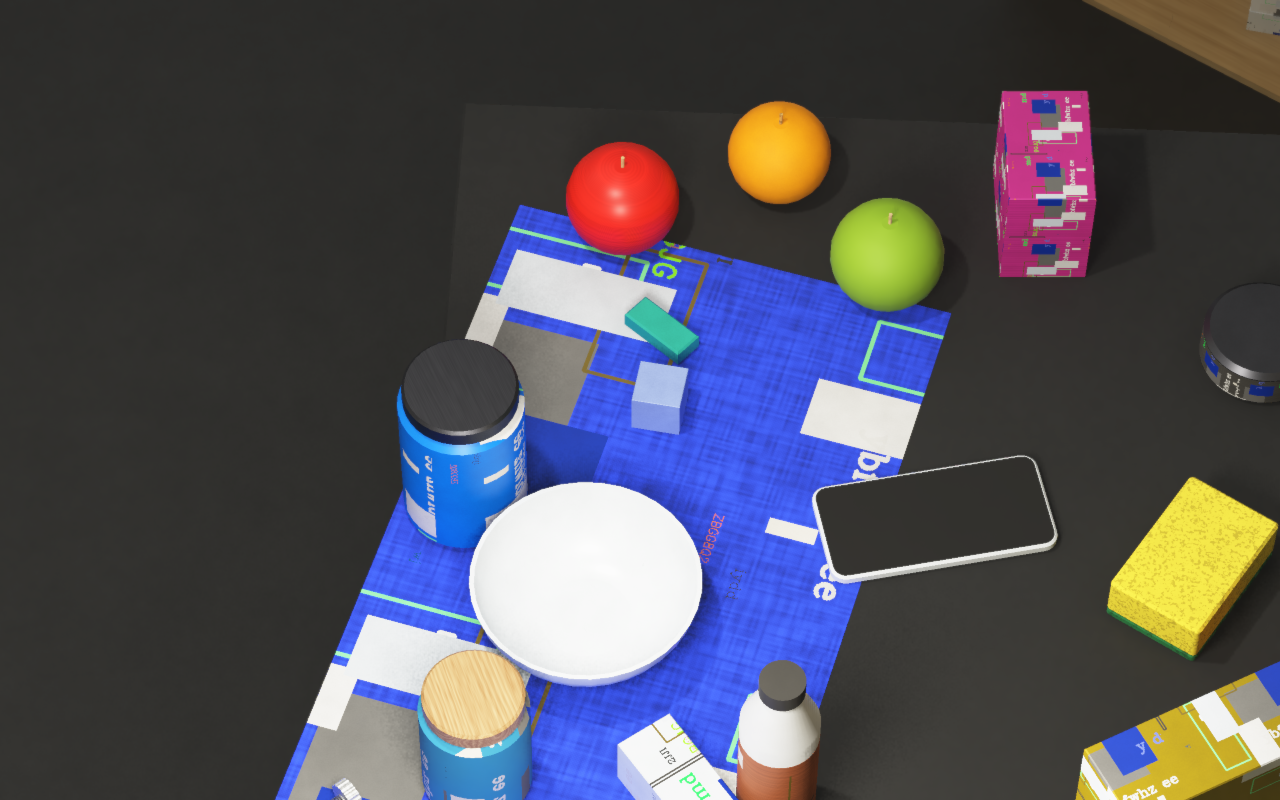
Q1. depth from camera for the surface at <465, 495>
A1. The range from the camera to the surface at <465, 495> is 2.93 m.

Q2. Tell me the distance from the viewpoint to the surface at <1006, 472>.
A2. The camera is separated from the surface at <1006, 472> by 3.02 m.

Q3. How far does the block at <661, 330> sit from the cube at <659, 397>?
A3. Between the cube at <659, 397> and the block at <661, 330>, the distance is 0.07 m.

